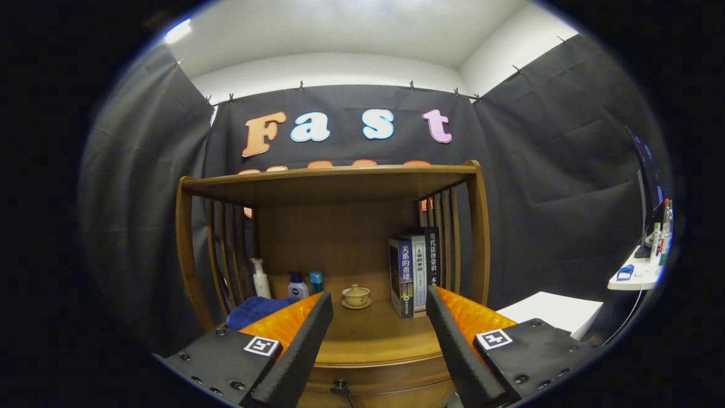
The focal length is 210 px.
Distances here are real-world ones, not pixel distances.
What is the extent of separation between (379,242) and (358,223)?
0.096 metres

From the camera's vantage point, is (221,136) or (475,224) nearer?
(475,224)

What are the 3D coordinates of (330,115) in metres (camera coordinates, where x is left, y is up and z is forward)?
(0.214, 0.648, 1.204)

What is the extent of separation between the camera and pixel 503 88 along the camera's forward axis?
3.428ft

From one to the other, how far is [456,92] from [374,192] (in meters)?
1.622

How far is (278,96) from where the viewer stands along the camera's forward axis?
1206mm

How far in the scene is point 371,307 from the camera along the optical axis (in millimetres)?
563

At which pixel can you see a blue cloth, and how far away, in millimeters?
(257, 308), 410 millimeters

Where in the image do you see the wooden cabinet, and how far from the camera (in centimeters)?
[339,239], 64.4 centimeters

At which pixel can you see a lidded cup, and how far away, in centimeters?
(356, 296), 53.3 centimeters

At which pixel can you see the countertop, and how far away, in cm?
(376,339), 36.3 cm

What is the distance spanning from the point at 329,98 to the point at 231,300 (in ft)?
4.583

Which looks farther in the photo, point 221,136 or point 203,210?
point 221,136

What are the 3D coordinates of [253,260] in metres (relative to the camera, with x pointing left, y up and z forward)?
(0.329, -0.190, 0.535)

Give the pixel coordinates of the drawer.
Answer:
[376, 378]

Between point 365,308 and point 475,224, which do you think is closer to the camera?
point 475,224

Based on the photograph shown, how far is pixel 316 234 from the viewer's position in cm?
64.2

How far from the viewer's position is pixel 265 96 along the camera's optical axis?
47.08 inches

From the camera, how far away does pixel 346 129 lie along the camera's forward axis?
1193 mm

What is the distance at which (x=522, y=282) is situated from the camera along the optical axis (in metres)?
0.819

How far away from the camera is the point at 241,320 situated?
1.073ft

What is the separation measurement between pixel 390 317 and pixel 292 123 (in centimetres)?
127.8
